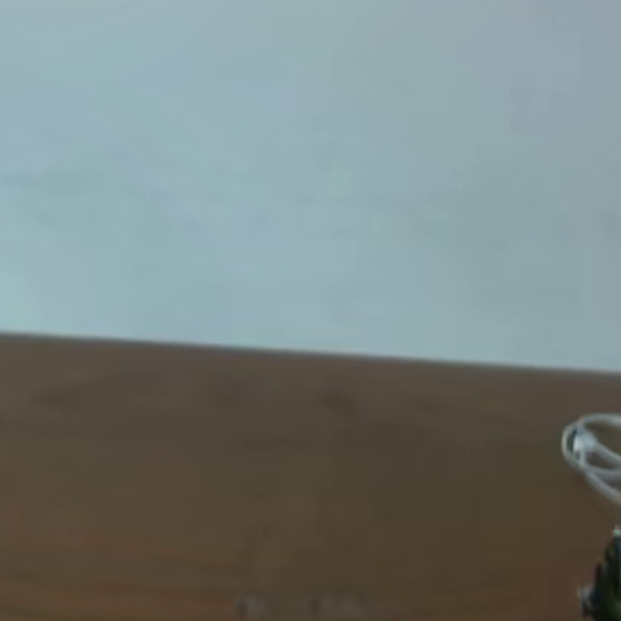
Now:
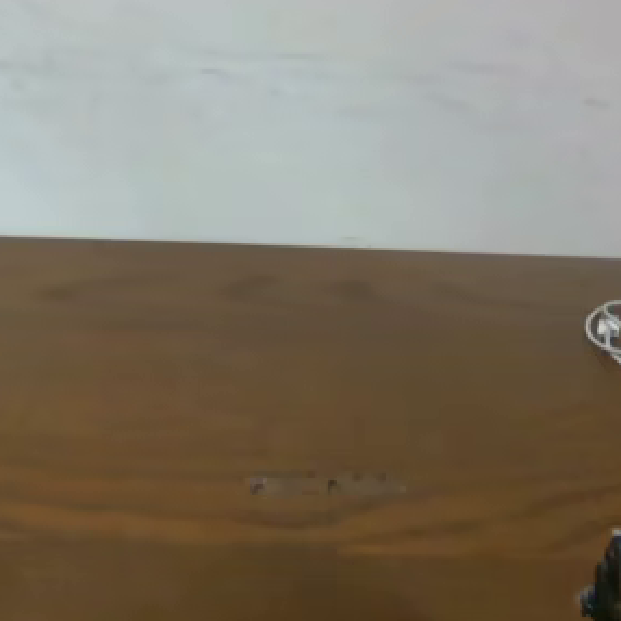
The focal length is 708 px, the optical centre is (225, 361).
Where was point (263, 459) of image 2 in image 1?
[249, 577]
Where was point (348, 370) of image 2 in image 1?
[333, 484]
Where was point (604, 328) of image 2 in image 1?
[580, 445]
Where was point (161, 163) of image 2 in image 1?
[158, 272]
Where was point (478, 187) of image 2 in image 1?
[459, 303]
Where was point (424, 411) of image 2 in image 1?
[405, 529]
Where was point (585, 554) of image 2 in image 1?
out of view
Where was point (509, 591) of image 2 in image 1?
out of view
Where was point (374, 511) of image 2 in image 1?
out of view
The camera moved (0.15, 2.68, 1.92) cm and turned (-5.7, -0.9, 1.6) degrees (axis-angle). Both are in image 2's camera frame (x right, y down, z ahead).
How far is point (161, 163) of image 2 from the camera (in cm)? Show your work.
In image 1: (158, 272)
Lens distortion: small
With the camera's turn undone = (158, 272) rotated by (5.7, 0.9, -1.6) degrees = (165, 201)
Parallax in y = 201 - 163 = 38 px
Pixels from centre = 201 - 361 = -160 px
Depth = (focal length * move down - pixels from centre * move ahead) / parallax = (708 * 2.68 - (-160) * 1.92) / 38 = (1897.44 - (-307.2)) / 38 = 2204.64 / 38 = 58.0 cm
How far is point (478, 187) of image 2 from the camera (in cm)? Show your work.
In image 1: (459, 303)
Lens distortion: small
With the camera's turn undone = (459, 303) rotated by (5.7, 0.9, -1.6) degrees = (472, 224)
Parallax in y = 224 - 187 = 37 px
Pixels from centre = 224 - 361 = -137 px
Depth = (focal length * move down - pixels from centre * move ahead) / parallax = (708 * 2.68 - (-137) * 1.92) / 37 = (1897.44 - (-263.04)) / 37 = 2160.48 / 37 = 58.4 cm
